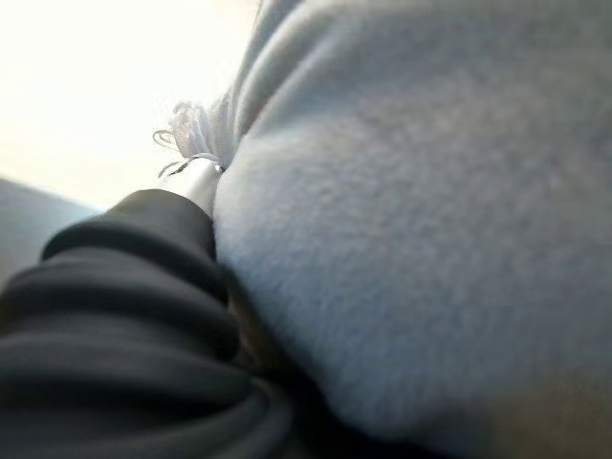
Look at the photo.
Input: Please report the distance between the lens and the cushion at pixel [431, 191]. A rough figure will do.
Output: around 5 centimeters
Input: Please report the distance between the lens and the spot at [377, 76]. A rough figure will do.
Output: around 5 centimeters
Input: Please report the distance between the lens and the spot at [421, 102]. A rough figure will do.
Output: around 5 centimeters
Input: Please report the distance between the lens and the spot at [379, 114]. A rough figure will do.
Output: around 5 centimeters
